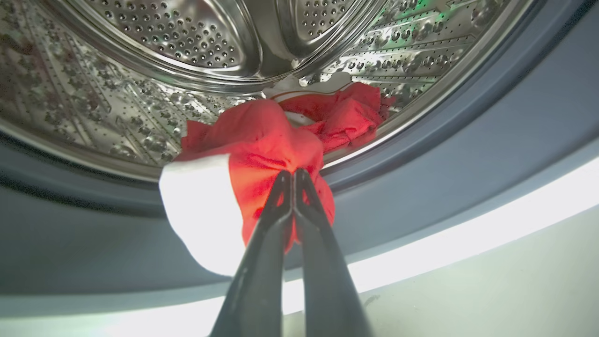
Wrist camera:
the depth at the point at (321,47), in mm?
The depth of the point at (321,47) is 458 mm.
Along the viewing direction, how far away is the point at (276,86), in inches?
From the lens, the point at (276,86) is about 17.3 in away.
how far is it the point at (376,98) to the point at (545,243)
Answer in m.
The vector from the point at (376,98) to the point at (545,243) has a length of 0.574 m.
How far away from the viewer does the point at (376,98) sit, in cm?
The estimated depth of the point at (376,98) from the camera is 29.6 cm.
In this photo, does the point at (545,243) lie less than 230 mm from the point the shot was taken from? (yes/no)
no
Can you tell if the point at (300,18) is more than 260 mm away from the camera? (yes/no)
yes
